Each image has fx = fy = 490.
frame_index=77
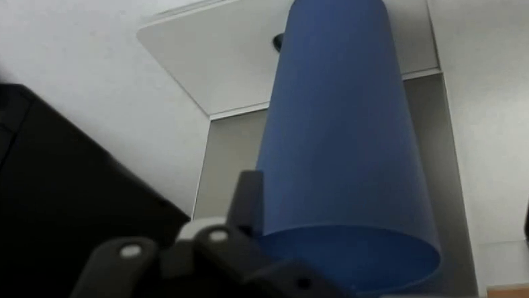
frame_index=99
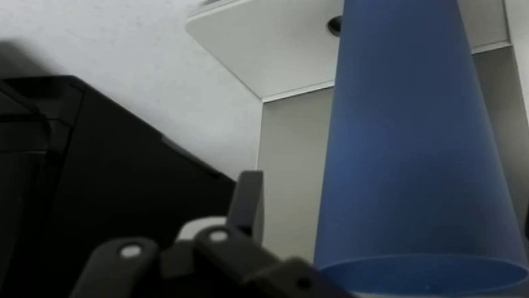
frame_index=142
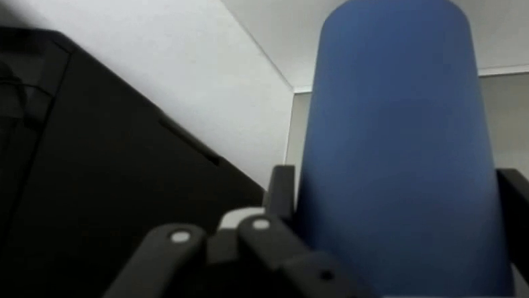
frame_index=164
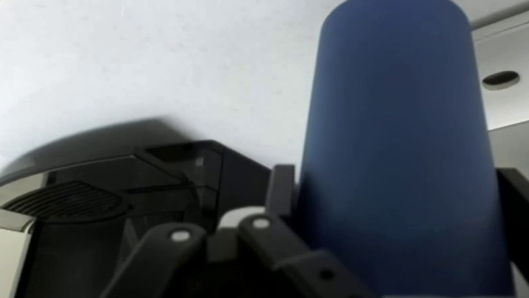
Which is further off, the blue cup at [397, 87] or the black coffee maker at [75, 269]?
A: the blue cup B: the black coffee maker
B
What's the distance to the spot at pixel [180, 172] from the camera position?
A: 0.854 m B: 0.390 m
B
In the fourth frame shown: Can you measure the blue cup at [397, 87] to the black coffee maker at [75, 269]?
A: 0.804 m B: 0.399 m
B
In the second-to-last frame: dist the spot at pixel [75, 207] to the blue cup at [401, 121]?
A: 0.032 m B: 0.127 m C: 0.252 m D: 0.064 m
C
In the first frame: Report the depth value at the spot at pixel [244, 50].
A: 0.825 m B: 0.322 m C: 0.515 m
B
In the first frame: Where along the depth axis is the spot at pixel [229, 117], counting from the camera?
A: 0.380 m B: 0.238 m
A
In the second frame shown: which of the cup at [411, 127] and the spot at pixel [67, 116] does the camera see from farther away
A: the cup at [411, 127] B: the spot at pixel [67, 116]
B
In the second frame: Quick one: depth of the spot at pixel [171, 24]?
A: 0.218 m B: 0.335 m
B
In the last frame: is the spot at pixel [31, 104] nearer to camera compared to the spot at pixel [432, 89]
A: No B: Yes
A
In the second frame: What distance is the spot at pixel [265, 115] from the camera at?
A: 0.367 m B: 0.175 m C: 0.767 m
A
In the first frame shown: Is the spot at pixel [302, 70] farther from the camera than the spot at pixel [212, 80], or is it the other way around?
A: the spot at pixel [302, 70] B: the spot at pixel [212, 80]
B
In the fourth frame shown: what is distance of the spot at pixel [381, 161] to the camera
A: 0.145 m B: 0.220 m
A
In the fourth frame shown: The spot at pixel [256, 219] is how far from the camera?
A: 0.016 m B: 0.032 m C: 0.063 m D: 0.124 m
D
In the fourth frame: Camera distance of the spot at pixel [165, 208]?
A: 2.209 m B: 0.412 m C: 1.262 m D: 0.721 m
B
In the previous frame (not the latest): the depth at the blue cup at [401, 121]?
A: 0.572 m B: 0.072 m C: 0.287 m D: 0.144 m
D
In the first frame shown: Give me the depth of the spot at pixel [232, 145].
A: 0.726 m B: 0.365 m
B
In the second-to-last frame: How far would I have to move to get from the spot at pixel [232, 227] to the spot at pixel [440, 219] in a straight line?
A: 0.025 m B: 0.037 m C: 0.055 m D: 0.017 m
C
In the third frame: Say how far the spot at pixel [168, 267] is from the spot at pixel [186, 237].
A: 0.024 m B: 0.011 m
B
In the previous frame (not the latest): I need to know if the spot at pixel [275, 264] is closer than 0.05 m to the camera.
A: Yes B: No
B
